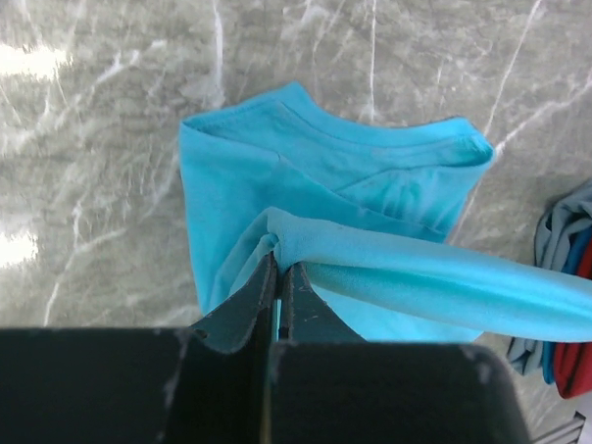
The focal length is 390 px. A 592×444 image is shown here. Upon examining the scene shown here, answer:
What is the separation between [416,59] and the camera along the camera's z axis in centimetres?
28.0

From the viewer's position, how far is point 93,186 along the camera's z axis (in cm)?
21.1

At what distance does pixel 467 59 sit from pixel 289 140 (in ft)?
0.550

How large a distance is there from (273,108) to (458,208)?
0.186 meters

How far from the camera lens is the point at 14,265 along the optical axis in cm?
20.6

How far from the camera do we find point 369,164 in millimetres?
284

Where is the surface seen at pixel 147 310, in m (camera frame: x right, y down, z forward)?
(-0.095, 0.057, 0.247)

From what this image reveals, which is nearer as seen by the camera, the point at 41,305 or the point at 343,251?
the point at 343,251

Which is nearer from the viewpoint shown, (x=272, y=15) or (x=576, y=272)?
(x=272, y=15)

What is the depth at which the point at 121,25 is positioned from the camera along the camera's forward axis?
0.194 m

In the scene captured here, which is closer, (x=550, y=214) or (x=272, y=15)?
(x=272, y=15)

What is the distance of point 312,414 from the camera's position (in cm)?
3.0

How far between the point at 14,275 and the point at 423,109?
0.292m

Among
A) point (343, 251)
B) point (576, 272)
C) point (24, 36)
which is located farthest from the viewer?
point (576, 272)

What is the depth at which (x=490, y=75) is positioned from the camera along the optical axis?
0.317 metres

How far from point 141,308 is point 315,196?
0.136 metres

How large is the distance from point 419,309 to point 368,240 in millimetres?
44

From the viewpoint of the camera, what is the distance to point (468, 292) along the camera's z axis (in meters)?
0.179

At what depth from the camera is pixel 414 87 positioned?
286mm

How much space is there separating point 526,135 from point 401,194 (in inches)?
6.45

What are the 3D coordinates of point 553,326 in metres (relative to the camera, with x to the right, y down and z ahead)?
(0.133, 0.054, 0.196)

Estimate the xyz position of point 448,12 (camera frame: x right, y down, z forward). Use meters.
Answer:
(0.113, -0.156, 0.280)

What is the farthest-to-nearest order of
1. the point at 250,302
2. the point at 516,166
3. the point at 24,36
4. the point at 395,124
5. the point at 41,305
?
the point at 516,166
the point at 395,124
the point at 41,305
the point at 24,36
the point at 250,302
